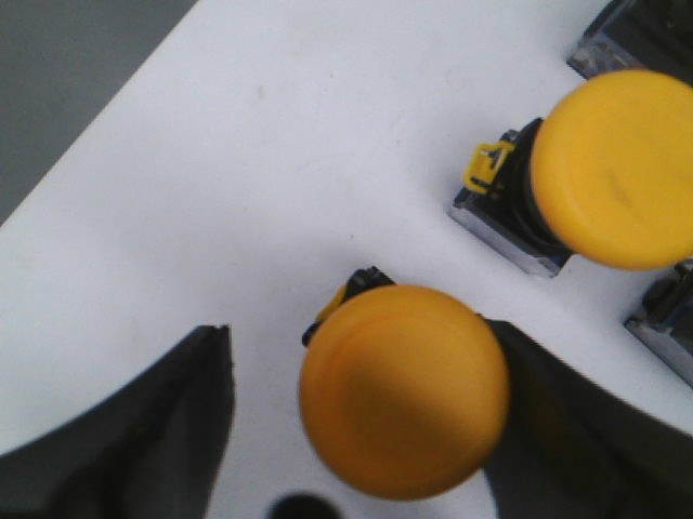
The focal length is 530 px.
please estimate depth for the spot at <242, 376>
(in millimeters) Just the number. 170
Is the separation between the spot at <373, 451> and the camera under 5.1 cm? no
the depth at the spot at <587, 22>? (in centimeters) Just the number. 17.9
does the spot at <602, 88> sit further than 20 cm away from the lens no
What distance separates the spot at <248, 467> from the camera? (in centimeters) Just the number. 16.8
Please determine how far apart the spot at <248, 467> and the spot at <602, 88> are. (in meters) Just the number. 0.145
